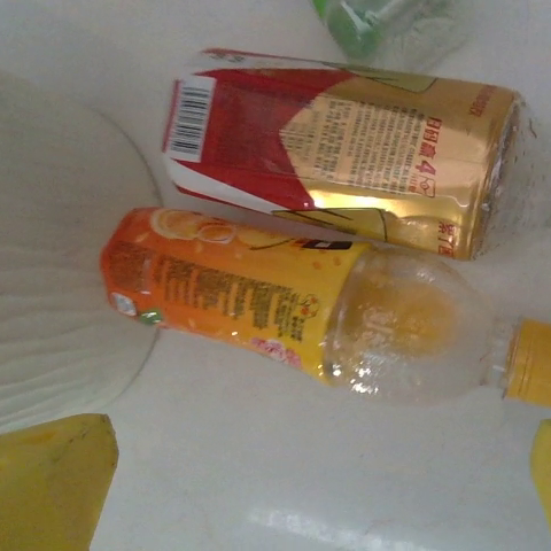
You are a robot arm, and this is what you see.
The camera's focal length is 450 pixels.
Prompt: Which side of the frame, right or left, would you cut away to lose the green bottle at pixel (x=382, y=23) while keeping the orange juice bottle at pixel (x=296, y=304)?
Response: right

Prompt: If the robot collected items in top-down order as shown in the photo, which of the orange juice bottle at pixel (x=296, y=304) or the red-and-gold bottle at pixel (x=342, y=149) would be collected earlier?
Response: the red-and-gold bottle

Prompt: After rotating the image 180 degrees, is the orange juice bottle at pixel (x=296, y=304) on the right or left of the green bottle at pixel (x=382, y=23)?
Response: right

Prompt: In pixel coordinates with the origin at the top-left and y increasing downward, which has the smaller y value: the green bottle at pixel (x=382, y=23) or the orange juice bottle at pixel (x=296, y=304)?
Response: the green bottle

